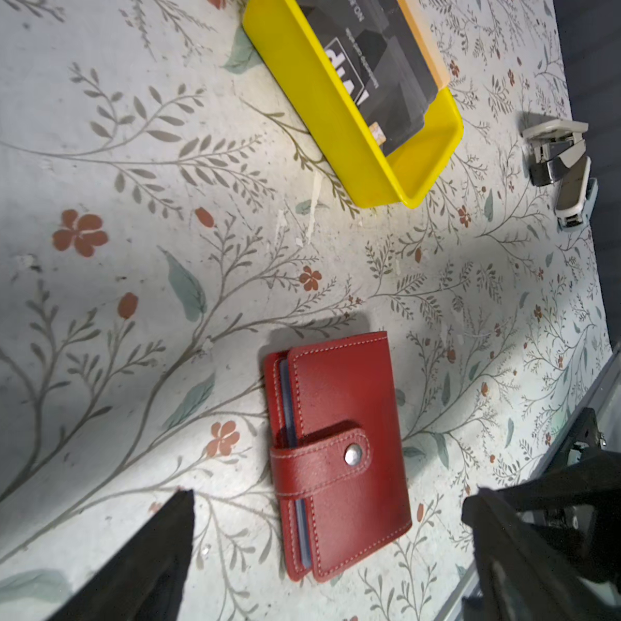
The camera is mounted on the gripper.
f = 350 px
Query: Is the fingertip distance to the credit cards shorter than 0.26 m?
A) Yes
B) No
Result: A
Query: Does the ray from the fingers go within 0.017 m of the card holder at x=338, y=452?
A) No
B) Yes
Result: A
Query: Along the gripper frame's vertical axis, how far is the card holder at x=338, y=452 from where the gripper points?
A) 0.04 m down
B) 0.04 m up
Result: A
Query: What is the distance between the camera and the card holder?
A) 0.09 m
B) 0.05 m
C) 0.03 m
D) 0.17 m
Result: D
